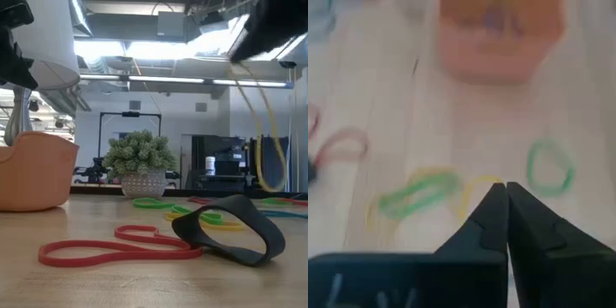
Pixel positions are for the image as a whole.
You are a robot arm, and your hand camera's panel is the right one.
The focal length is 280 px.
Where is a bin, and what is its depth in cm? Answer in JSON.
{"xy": [494, 35], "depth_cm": 27.7}
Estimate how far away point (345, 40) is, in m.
0.34
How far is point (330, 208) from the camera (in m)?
0.26
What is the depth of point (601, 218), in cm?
30.2
